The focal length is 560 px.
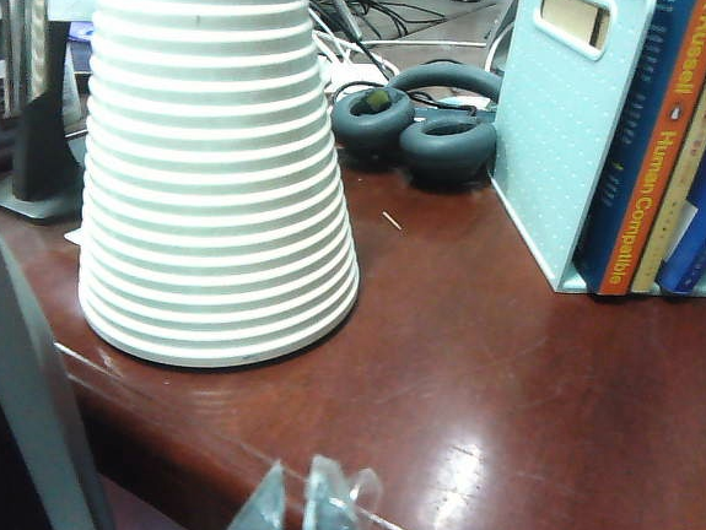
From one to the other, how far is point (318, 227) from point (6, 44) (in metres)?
0.186

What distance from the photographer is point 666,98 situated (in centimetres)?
29.4

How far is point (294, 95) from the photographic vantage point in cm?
27.0

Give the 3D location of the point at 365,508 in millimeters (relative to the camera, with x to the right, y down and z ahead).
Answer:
(5, 103, 235)

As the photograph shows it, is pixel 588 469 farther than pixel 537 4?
No

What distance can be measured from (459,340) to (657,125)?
0.158 metres

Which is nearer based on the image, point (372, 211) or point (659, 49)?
point (659, 49)

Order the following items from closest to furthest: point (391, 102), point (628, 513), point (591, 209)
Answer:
point (628, 513)
point (591, 209)
point (391, 102)

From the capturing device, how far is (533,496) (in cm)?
24.4

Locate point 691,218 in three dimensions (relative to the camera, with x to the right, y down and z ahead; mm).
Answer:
(213, -29, 354)

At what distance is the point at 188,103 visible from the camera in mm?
250

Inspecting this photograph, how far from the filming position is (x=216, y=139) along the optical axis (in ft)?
0.844

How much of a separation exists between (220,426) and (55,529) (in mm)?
79

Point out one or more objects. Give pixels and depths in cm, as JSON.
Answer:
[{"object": "dark headphones", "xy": [419, 125], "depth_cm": 50.3}, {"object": "pale mint-green plastic bookshelf", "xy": [566, 134], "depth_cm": 37.4}, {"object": "ribbed white cone-shaped jug", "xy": [210, 171], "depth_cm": 26.2}]

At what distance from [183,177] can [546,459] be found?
0.215m

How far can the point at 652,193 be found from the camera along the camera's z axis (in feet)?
1.065

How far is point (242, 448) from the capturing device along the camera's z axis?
0.258 metres

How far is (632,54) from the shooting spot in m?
0.298
